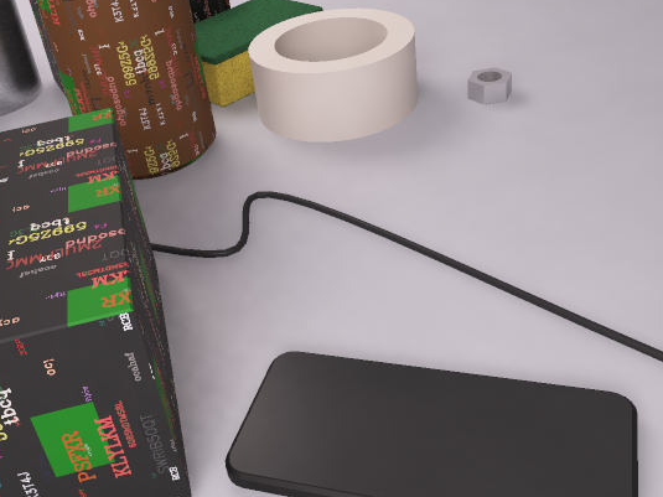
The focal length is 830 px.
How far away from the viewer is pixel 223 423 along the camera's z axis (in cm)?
34.4

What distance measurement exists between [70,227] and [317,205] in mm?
188

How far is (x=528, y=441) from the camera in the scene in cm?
31.1

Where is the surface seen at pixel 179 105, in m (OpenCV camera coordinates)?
(-0.093, -0.087, 0.500)

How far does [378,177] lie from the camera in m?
0.491

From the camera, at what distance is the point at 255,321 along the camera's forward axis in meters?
0.395

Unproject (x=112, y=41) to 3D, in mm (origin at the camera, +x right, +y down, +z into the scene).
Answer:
(-125, -118, 462)

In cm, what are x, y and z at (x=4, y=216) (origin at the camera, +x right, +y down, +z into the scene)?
(-12.7, -1.2, 31.4)

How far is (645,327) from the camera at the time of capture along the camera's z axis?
1.198 ft

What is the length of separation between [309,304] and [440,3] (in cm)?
40.9

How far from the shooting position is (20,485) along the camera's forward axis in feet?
0.937

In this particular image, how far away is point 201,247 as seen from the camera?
0.452 metres

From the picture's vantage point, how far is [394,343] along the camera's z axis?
37.3 cm

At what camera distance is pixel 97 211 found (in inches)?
12.17
